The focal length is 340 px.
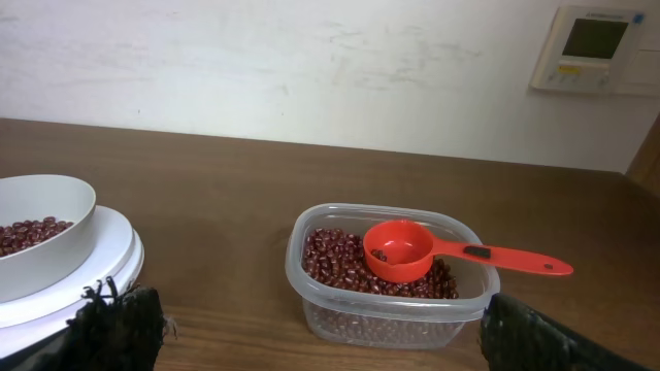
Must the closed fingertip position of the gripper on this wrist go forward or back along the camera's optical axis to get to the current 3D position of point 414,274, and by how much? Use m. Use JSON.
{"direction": "forward", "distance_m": 0.168}

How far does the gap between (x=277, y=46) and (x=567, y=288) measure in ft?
1.68

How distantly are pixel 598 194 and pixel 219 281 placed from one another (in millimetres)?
600

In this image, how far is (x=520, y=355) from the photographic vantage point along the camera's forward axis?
7.9 centimetres

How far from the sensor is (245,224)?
398 millimetres

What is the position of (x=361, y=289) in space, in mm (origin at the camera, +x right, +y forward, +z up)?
(26, 251, -78)

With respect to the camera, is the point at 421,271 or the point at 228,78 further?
the point at 228,78

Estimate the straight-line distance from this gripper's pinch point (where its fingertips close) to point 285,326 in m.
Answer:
0.21

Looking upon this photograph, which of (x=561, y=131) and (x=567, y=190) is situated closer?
(x=567, y=190)

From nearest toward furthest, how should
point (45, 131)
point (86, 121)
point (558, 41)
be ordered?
point (558, 41), point (45, 131), point (86, 121)

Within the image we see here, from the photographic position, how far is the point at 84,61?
56.4cm

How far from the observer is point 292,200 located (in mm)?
451

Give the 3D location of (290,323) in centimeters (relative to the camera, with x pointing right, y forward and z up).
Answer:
(-3.1, 28.5, -11.8)

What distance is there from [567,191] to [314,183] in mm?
416

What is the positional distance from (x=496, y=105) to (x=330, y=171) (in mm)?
318

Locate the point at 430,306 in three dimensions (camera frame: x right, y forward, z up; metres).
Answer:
(0.069, 0.222, -0.081)

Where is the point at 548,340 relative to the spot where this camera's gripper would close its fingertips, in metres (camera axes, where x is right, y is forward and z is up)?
(0.046, -0.026, 0.002)

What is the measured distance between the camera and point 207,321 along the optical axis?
279mm

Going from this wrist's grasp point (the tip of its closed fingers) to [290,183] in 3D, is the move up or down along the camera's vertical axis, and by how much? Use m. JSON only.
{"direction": "up", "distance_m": 0.036}

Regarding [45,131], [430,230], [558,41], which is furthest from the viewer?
[45,131]

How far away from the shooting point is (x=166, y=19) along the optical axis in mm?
531

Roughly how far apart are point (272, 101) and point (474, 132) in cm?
36.9

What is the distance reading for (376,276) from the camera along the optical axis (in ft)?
0.87

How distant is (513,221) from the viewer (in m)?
0.45

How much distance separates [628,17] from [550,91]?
13.7cm

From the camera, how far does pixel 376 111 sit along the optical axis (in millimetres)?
594

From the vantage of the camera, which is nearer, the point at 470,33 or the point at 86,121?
the point at 470,33
